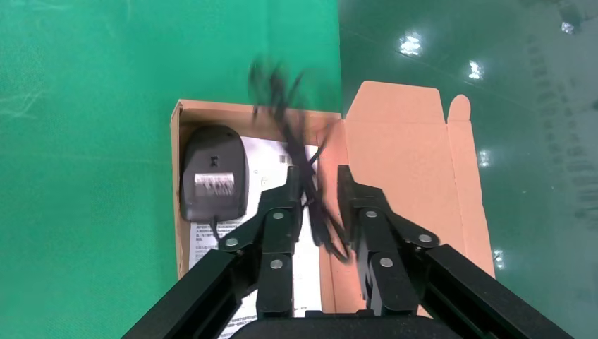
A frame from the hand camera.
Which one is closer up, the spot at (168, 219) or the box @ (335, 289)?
spot at (168, 219)
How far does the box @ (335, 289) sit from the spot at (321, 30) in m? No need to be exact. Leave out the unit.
0.35
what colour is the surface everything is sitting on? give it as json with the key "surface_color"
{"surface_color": "green"}
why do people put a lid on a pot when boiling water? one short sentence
a lid keeps the heat in so the water boils faster.
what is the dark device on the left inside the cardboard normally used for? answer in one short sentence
it's a computer mouse, used to move the pointer and click on things on a screen.
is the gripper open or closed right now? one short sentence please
it's partly open, with a gap between its two fingers.
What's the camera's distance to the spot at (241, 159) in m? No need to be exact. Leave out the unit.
0.29
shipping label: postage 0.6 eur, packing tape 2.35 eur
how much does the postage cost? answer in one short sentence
the postage costs 0.6 eur.
